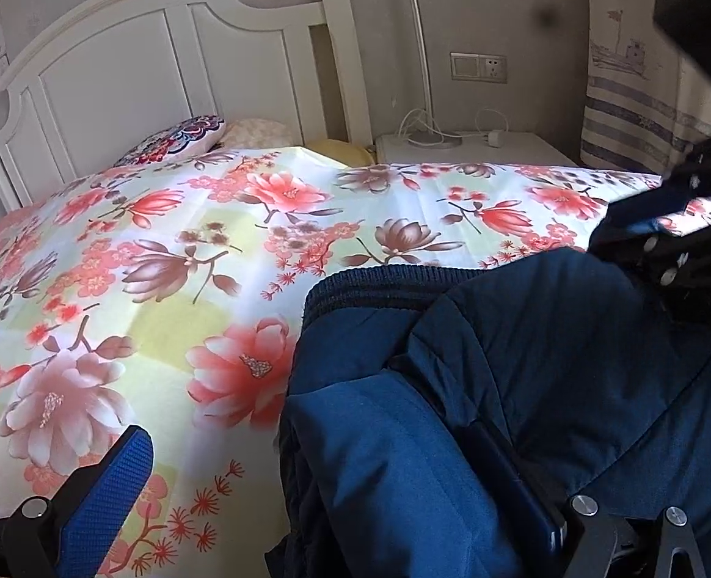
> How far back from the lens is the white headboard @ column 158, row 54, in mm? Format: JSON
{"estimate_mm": 854}
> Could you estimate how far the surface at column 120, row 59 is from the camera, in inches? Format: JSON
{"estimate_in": 33.1}
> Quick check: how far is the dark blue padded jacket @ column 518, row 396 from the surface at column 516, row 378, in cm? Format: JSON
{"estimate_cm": 0.6}
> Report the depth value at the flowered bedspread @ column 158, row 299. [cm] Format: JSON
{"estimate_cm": 21.6}
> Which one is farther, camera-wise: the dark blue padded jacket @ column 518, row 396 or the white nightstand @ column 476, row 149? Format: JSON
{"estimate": "white nightstand"}
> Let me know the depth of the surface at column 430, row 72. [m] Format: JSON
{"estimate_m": 0.945}
